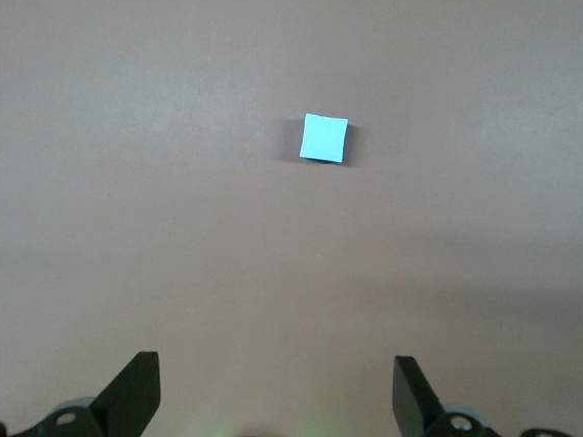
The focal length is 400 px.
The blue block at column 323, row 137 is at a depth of 550 millimeters.
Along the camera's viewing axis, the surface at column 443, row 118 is 590 millimeters out.
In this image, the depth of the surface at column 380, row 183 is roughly 611 millimeters.
